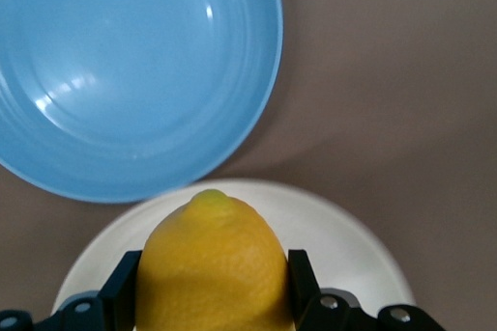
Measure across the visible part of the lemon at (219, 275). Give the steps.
Real size ~ 5.4 cm
Edge pixels: (137, 275), (287, 275)
Apparent size = 287 - 137 = 150 px
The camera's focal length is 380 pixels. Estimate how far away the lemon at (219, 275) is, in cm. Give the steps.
Distance from the camera = focal length * real size / apparent size = 380 * 5.4 / 150 = 13.7 cm
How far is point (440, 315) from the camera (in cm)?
25.1
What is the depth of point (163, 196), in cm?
21.7
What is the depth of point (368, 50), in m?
0.236
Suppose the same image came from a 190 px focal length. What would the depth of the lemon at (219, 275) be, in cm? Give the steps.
Distance from the camera = focal length * real size / apparent size = 190 * 5.4 / 150 = 6.8 cm
